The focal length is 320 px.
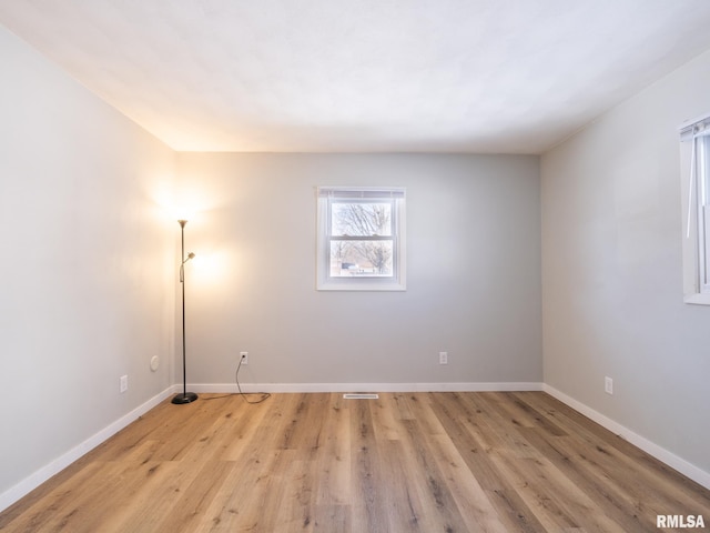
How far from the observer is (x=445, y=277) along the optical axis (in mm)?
3324

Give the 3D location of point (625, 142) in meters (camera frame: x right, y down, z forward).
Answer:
(2.00, -0.91, 2.35)

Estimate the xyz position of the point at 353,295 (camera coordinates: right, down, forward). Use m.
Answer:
(-0.02, 0.30, 3.30)

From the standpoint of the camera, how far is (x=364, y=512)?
1617 mm

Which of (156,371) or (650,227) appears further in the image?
(156,371)

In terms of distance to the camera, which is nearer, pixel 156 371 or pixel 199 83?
pixel 199 83

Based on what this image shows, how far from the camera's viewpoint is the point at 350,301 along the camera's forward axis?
130 inches

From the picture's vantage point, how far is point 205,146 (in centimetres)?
315

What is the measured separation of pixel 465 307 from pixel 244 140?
8.98 feet

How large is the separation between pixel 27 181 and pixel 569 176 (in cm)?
399

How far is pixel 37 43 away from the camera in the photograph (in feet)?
5.80

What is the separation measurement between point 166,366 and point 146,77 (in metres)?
2.52

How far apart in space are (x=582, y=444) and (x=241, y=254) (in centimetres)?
327

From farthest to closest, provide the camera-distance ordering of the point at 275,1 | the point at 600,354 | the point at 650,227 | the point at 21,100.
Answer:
the point at 600,354, the point at 650,227, the point at 21,100, the point at 275,1

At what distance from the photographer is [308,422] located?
2592mm

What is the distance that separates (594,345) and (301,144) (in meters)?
3.15

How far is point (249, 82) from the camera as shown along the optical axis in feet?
6.86

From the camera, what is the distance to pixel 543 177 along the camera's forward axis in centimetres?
333

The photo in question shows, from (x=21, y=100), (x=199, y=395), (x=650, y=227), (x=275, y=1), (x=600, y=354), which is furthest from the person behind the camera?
(x=199, y=395)

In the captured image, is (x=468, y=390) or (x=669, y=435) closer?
(x=669, y=435)

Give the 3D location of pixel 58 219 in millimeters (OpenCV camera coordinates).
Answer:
(-1813, -288, 1943)

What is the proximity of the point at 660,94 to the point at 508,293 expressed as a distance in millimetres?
1917

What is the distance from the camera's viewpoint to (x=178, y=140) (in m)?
3.02
